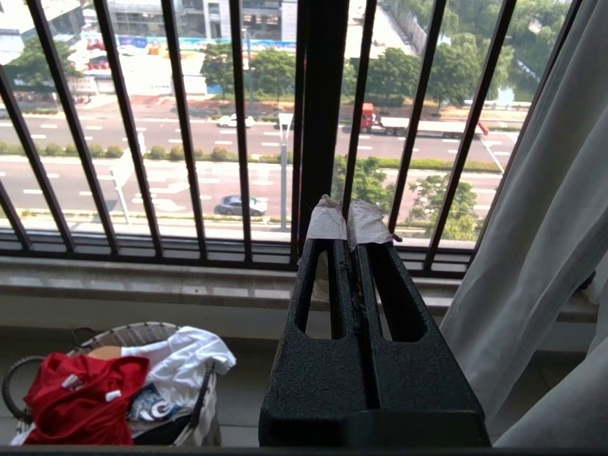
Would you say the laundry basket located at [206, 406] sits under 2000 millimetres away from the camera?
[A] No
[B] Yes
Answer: [B]
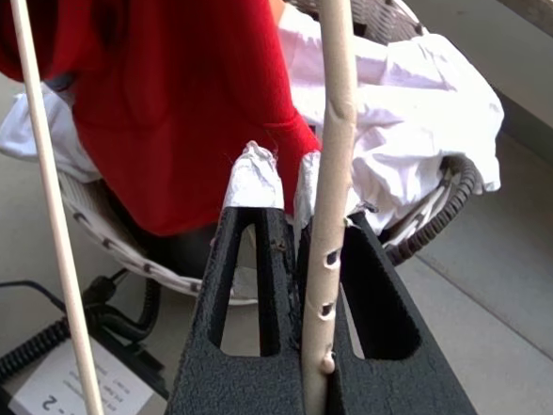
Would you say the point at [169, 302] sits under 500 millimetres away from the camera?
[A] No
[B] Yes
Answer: [A]
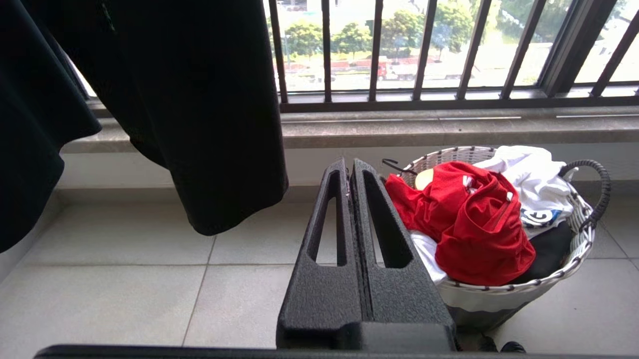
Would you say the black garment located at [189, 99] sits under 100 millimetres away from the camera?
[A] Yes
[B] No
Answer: [B]
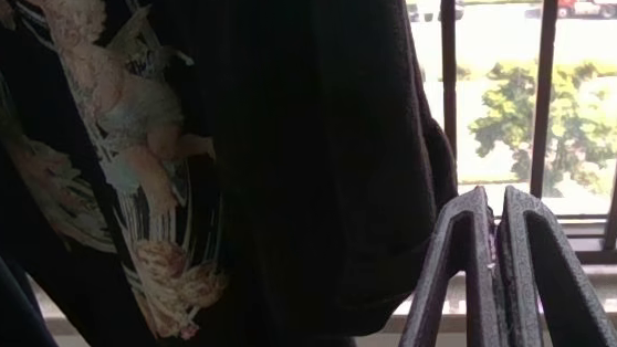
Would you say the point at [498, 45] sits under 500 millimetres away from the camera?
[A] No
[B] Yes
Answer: [A]
